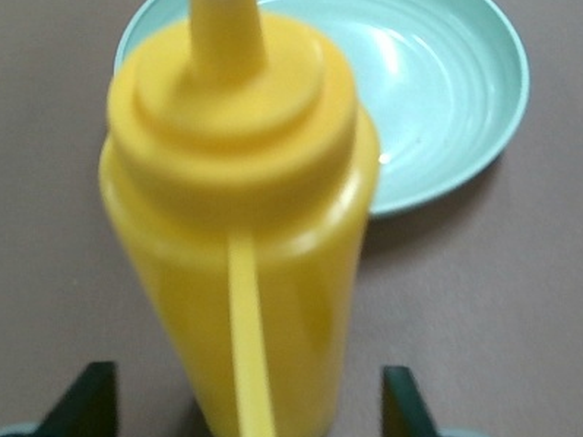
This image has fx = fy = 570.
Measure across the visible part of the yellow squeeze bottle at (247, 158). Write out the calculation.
Physical size: about 4.2 cm
Edges: (108, 133), (376, 181)
Size in pixels = sqrt((376 - 108)^2 + (181 - 133)^2) = 272 px
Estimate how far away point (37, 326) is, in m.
0.22
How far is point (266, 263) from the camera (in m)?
0.08
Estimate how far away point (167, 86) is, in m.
0.08
